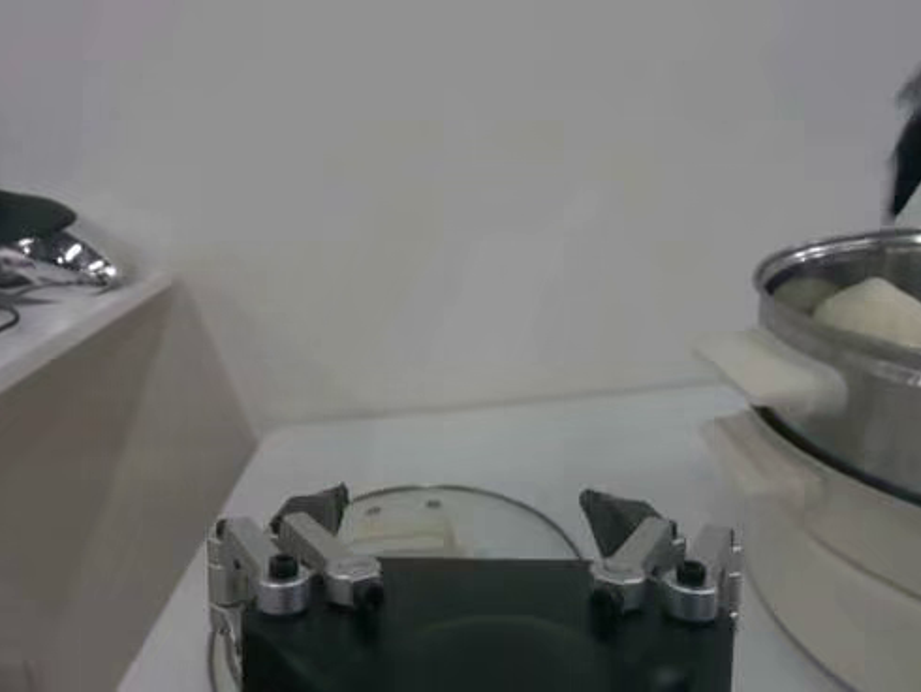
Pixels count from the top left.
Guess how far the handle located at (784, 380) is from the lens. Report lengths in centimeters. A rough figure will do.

31

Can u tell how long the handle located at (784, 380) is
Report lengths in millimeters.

81

